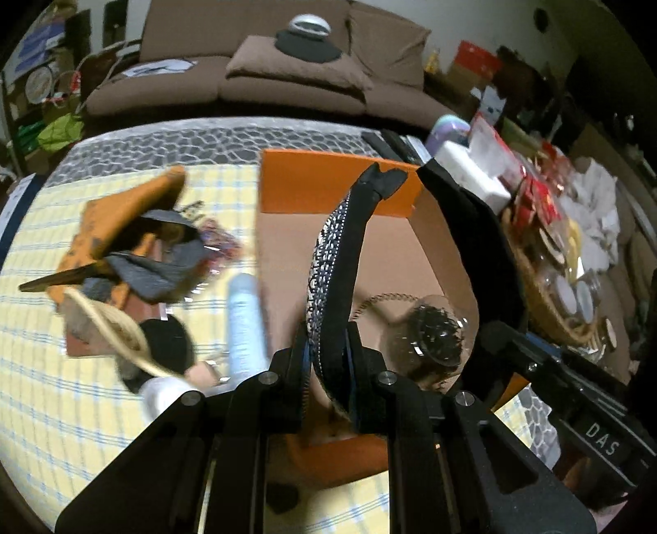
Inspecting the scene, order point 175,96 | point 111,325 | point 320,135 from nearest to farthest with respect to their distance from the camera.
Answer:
point 111,325 < point 320,135 < point 175,96

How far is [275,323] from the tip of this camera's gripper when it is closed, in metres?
0.119

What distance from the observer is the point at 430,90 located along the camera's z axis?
4.147 ft

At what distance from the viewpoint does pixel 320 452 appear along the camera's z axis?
16.8cm

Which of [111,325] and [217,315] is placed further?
[217,315]

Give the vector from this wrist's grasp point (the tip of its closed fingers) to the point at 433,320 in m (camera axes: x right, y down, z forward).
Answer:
(0.100, 0.017, 0.090)

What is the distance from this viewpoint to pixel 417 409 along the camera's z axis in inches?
2.50

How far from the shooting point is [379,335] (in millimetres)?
258

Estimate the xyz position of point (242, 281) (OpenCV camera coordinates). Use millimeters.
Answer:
(-77, 15, 224)

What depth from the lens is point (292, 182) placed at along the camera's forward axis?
28.8 cm

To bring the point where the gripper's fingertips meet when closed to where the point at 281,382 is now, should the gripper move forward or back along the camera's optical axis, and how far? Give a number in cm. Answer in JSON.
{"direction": "back", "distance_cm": 5.4}

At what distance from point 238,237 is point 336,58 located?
91.7 centimetres

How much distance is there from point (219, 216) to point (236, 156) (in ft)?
0.484

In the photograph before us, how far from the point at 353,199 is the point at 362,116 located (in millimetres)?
1063

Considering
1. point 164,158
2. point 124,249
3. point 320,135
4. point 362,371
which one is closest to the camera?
point 362,371

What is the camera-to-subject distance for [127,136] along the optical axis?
356mm

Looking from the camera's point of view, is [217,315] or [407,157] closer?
[217,315]

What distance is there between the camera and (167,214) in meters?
0.206

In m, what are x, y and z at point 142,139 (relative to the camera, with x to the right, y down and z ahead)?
(-0.365, -0.250, 0.359)

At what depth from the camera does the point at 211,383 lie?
6.75 inches

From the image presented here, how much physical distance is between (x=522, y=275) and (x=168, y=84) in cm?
115.8

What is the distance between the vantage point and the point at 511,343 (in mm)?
98

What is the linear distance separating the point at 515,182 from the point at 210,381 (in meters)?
0.593

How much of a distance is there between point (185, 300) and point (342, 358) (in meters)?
0.199

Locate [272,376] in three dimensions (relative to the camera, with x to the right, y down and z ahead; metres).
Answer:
(-0.018, 0.037, 0.078)

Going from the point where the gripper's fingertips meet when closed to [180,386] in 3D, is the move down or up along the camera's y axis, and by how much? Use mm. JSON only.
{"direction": "down", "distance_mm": 44}
